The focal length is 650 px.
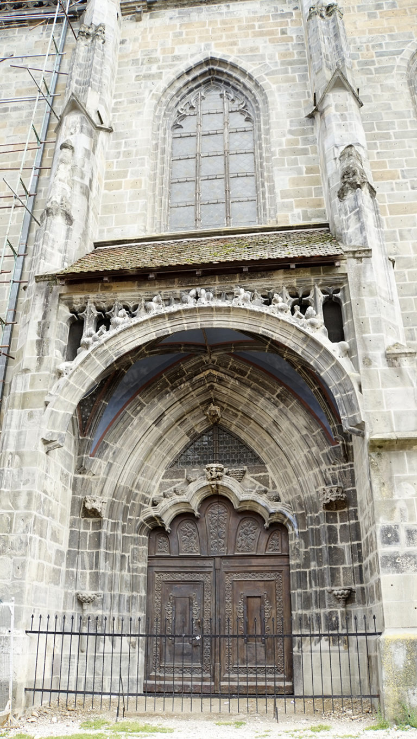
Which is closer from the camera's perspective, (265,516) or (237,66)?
(265,516)

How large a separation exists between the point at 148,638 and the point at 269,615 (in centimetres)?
169

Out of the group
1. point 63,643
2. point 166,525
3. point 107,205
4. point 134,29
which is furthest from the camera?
point 134,29

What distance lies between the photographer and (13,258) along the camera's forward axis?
11.1 meters

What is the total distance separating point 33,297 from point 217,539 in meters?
4.31

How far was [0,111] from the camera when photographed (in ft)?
41.7

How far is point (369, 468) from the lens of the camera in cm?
706

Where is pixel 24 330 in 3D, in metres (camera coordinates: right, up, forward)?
(-2.45, 0.52, 8.64)

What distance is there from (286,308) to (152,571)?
4246 millimetres

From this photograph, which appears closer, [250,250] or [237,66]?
[250,250]

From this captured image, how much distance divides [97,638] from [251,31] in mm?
11236

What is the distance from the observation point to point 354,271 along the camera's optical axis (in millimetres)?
8203

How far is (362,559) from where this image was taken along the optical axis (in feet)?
26.7

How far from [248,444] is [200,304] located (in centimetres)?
250

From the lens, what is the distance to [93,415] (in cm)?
925

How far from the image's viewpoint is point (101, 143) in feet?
37.6

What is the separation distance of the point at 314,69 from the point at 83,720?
1039cm

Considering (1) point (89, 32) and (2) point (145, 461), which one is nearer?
(2) point (145, 461)

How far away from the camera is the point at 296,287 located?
834cm

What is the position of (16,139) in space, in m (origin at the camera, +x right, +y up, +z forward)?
(-3.64, 4.36, 12.30)

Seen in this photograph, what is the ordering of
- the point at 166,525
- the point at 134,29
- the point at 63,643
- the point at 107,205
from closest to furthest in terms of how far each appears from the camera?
the point at 63,643 → the point at 166,525 → the point at 107,205 → the point at 134,29

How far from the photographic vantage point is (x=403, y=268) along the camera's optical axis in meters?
9.87

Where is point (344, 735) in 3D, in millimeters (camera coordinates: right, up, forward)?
(1207, -3252, 5758)
